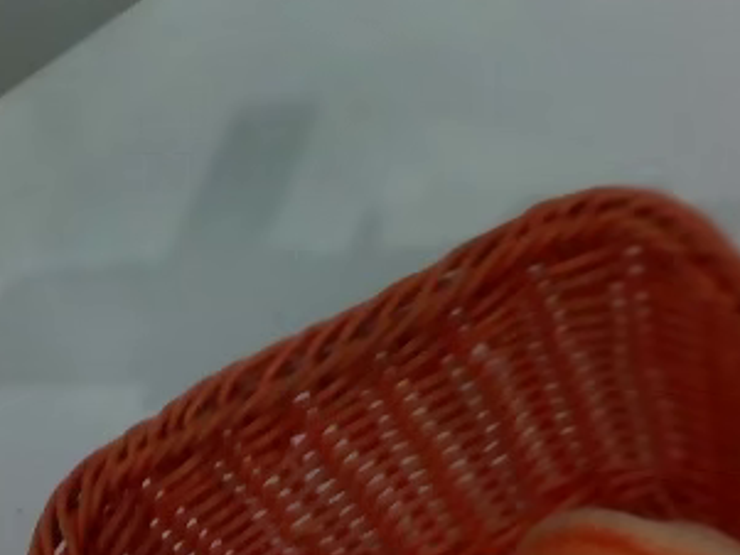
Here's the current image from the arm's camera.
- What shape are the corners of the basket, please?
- Rounded
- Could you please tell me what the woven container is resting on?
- A pale, flat surface
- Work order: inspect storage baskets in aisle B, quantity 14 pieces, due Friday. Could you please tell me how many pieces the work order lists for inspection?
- The work order lists 14 pieces.
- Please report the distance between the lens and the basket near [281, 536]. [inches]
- Approximately 17.1 inches.
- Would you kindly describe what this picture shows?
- A red woven basket sits on a pale surface with soft shadows, and part of an orange and beige object is visible at the bottom edge.
